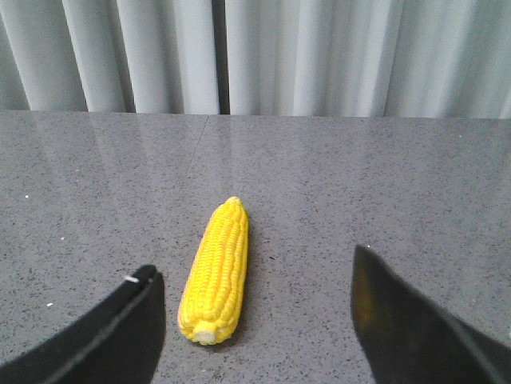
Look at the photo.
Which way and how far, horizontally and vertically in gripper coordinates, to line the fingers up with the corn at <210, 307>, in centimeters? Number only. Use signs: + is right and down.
[-3.7, 12.6]

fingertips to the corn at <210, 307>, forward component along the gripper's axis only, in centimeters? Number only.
15.3

